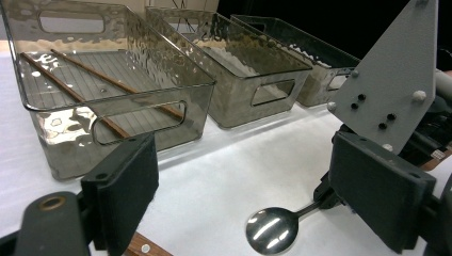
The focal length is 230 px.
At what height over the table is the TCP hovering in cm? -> The tips are 11.1 cm up.
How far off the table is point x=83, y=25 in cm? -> It's 4.2 cm up.
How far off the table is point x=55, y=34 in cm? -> It's 2.8 cm up.
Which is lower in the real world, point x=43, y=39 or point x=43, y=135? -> Point x=43, y=39 is lower.
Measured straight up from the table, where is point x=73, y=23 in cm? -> It's 4.4 cm up.
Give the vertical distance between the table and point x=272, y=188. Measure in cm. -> Its height is 0.0 cm.
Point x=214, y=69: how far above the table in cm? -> Its height is 6.8 cm.
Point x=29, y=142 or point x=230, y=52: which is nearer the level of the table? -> Point x=29, y=142 is lower.
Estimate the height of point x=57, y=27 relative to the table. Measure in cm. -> It's 3.8 cm up.
